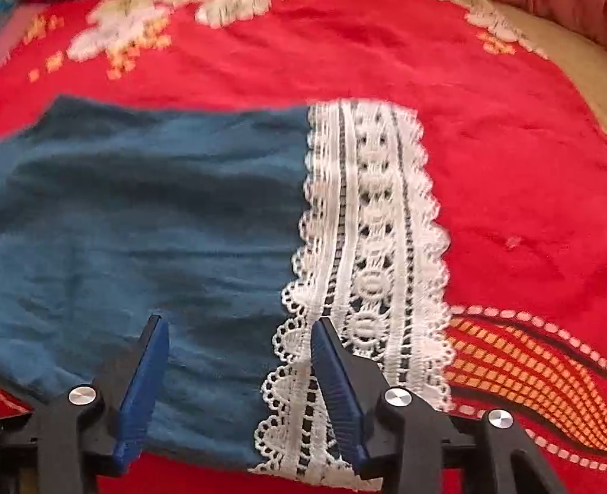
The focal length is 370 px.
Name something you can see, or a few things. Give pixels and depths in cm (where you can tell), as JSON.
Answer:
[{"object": "red patterned bedspread", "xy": [527, 178], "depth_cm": 19.4}, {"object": "white lace hem", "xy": [366, 274]}, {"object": "blue pants", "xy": [100, 225], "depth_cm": 18.1}]

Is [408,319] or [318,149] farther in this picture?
[318,149]

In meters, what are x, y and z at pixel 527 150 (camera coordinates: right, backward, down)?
(0.157, -0.209, -0.063)

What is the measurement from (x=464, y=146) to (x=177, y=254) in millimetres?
188

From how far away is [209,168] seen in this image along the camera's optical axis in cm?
18.6

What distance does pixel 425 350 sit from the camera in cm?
13.0

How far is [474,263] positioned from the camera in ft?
0.541

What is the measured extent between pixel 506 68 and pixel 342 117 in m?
0.210

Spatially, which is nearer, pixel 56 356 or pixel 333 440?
pixel 333 440

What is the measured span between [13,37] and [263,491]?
0.873 metres

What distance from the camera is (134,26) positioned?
1.303 ft

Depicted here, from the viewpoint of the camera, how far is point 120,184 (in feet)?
0.616

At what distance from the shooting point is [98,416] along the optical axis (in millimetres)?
65

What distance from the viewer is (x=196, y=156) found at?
7.50 inches

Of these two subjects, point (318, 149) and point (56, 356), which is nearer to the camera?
point (56, 356)

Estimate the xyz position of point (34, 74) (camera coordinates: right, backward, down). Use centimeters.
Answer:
(-36.8, -36.5, -24.7)

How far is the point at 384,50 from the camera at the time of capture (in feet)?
1.020

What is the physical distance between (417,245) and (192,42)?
0.343 meters
